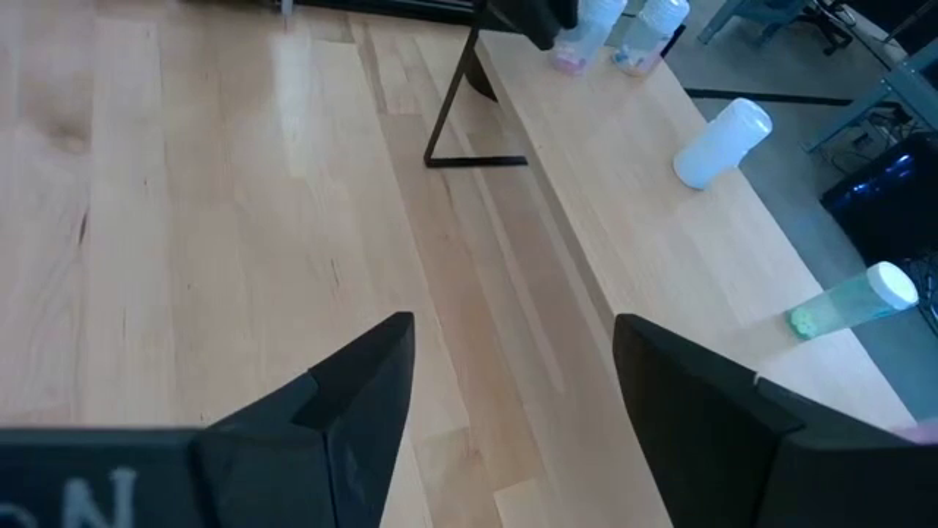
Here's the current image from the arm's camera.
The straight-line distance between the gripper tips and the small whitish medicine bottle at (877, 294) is 27.0 cm.
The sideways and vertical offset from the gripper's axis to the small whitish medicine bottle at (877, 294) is 22.0 cm right and 5.6 cm down.
